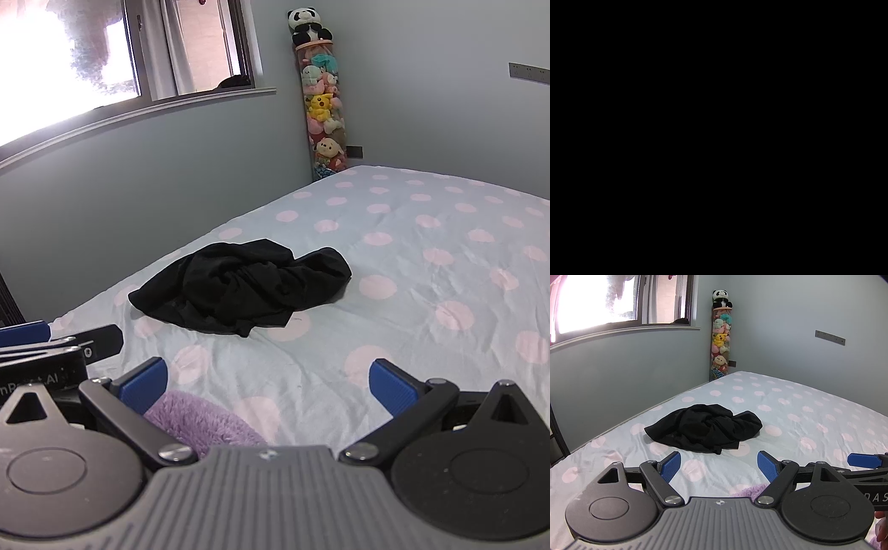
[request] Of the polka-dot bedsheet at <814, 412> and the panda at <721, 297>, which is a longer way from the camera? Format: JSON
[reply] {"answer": "panda"}
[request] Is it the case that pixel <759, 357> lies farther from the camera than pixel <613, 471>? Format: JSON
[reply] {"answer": true}
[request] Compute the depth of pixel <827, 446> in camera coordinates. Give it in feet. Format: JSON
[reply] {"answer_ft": 1.7}
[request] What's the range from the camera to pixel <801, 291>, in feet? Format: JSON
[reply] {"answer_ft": 4.7}
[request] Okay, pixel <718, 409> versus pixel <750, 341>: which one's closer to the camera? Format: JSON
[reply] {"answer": "pixel <718, 409>"}
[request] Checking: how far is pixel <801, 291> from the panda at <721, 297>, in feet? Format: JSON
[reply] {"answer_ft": 3.8}
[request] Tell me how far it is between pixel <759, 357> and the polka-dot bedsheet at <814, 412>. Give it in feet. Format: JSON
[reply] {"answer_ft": 5.1}
